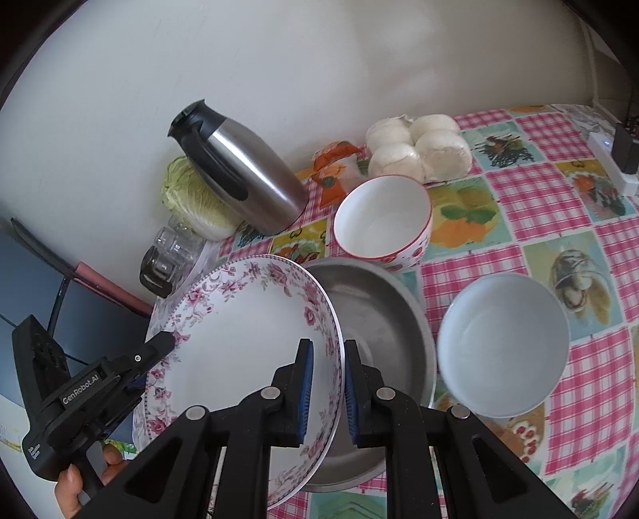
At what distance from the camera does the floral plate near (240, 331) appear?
18.1 cm
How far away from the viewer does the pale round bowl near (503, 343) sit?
16.3 cm
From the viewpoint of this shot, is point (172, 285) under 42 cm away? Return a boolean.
false
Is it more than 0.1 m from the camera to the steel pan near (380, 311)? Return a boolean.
true
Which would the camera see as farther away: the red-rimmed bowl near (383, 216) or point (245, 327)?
the red-rimmed bowl near (383, 216)
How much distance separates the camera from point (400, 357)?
20.4 cm
